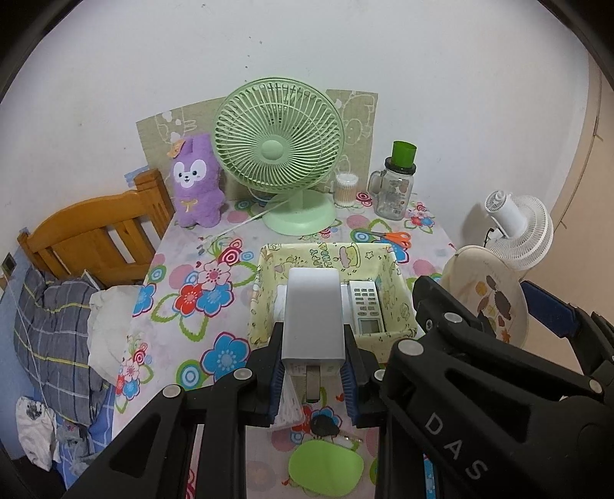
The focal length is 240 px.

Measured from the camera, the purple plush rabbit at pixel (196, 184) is 18.2 inches away.
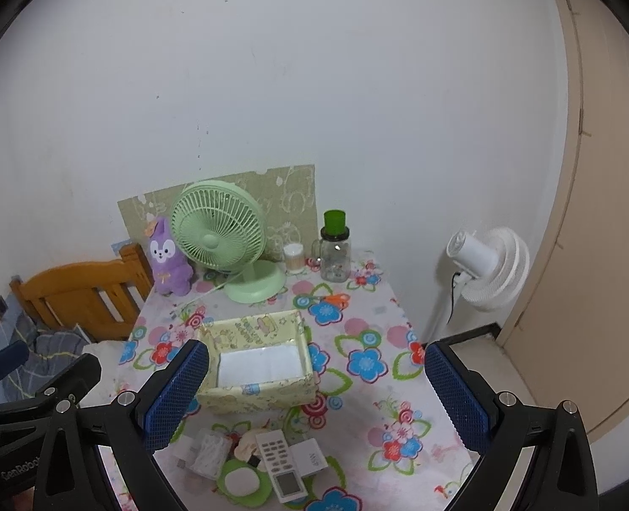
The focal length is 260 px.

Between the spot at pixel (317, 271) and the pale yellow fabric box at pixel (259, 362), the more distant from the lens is the spot at pixel (317, 271).
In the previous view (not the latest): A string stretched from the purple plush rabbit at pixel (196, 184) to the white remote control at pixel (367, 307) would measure 17.2 inches.
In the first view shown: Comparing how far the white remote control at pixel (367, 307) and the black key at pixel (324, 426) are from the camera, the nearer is the black key.
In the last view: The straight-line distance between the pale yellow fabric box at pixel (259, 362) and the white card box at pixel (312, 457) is 8.9 inches.
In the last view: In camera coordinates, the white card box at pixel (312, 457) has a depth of 12.0 inches.
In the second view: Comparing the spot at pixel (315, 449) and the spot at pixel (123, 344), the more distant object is the spot at pixel (123, 344).
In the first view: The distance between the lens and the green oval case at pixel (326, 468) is 8.5 inches.
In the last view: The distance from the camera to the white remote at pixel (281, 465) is 11.5 inches.
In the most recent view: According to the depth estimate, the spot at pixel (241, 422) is 14.9 inches from the camera.
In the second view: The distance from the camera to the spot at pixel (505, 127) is 25.0 inches.
